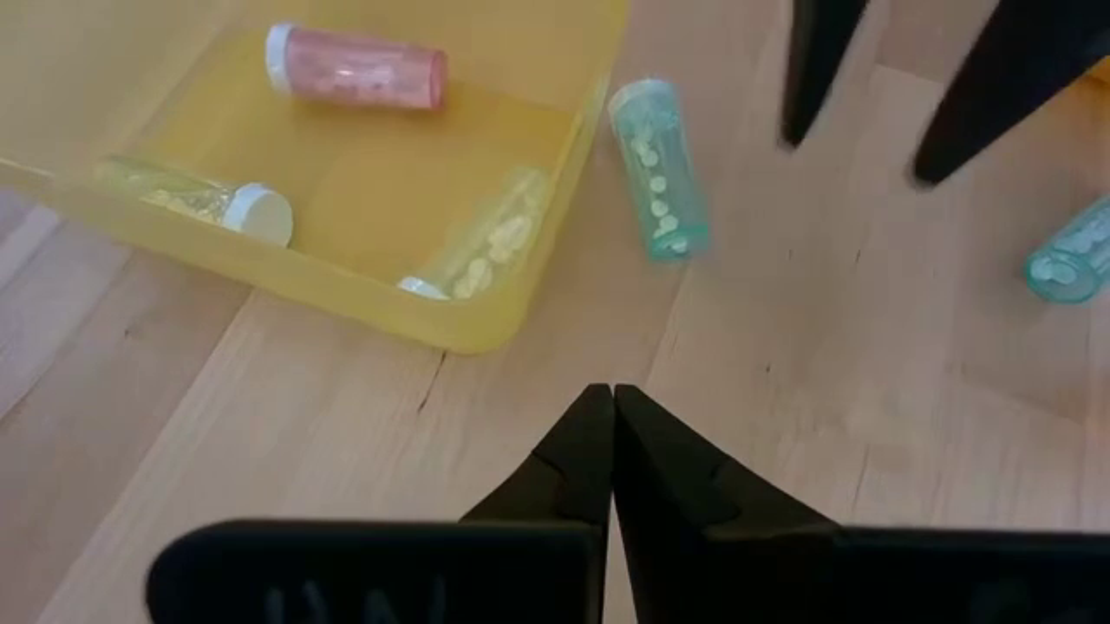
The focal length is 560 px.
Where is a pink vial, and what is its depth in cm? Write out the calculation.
Pixel: (356, 65)
Endpoints: (265, 55), (442, 86)
Apparent span = √((442 − 265)² + (86 − 55)²) = 180 px
Actual span ≈ 6.6 cm
Distance = focal length × actual span ÷ apparent span = 560 × 6.6 ÷ 180 = 20.5 cm
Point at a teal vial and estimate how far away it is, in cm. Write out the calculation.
Pixel: (656, 169)
Endpoints: (637, 80), (683, 259)
Apparent span = √((683 − 637)² + (259 − 80)²) = 185 px
Actual span ≈ 7.1 cm
Distance = focal length × actual span ÷ apparent span = 560 × 7.1 ÷ 185 = 21.5 cm
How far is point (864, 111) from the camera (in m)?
0.24
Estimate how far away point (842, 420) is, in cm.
19.1
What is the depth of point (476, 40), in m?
0.22
